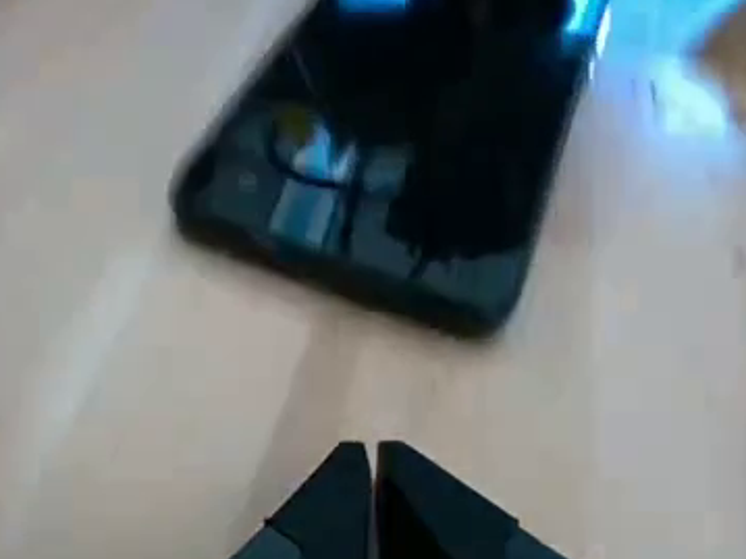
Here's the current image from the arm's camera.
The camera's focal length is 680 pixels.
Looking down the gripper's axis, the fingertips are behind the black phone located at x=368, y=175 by 5.0 cm.
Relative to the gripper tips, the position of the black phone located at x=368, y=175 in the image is higher.
